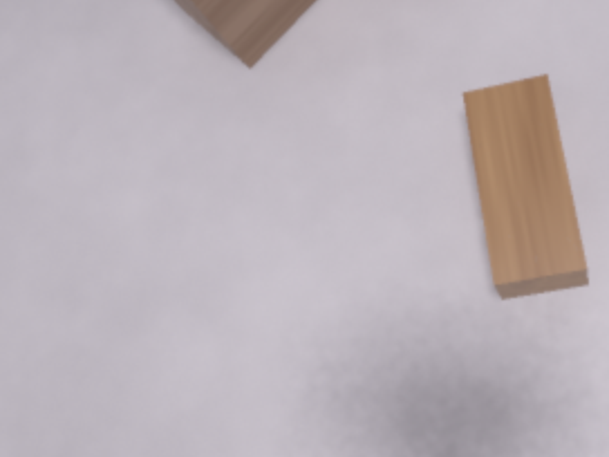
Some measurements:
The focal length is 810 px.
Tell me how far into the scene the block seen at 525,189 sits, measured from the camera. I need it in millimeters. 247 millimeters.
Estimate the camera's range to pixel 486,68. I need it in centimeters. 28.8 centimeters.
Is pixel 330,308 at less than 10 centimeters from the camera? No.
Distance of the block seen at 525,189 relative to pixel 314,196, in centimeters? 8.2 centimeters.
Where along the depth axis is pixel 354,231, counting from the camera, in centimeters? 28.7 centimeters.
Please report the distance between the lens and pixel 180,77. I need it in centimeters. 33.3 centimeters.
